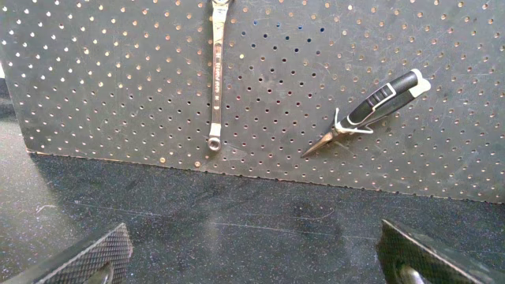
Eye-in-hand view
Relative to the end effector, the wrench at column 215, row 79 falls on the left.
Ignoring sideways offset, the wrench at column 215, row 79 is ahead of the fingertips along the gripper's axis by 245 millimeters.
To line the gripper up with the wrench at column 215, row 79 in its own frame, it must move 3 millimeters up.
